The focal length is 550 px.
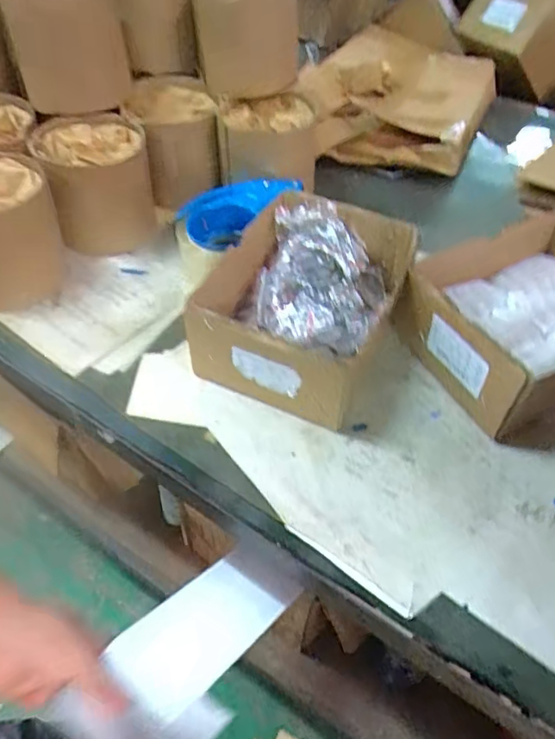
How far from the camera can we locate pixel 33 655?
40.6 centimetres

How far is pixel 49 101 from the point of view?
0.739m

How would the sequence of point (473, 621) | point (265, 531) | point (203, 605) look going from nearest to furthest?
point (473, 621) < point (265, 531) < point (203, 605)

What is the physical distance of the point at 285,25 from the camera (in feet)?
2.236

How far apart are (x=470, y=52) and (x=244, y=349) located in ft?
2.657

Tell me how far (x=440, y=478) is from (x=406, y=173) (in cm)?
46.8

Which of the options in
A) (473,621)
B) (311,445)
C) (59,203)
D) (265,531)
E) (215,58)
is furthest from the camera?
(215,58)

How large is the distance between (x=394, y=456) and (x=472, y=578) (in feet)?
0.367

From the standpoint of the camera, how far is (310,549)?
41.3cm

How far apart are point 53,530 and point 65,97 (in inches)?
34.88

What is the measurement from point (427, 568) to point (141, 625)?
0.255m

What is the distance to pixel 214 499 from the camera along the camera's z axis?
1.465 ft

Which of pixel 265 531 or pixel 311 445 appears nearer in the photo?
pixel 265 531

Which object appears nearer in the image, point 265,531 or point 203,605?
point 265,531

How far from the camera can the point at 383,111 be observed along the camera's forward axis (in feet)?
2.552

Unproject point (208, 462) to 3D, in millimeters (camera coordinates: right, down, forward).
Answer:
(-58, 78, 465)

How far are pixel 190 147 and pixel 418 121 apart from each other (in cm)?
34.0

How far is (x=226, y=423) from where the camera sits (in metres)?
0.487

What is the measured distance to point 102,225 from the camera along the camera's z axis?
629 millimetres

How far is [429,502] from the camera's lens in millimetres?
443

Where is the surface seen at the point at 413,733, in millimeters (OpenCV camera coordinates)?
(173, 463, 701)

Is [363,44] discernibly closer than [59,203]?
No

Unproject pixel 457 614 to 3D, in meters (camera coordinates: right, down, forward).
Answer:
(0.125, 0.171, 0.385)
